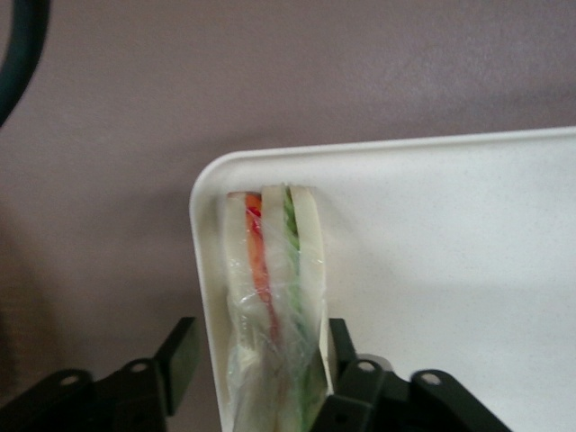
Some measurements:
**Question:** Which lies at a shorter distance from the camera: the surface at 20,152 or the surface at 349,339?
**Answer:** the surface at 349,339

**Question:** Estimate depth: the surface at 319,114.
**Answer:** approximately 7.5 inches

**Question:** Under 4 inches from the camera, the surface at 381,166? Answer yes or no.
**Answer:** no

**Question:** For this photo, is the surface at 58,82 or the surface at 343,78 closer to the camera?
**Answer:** the surface at 343,78

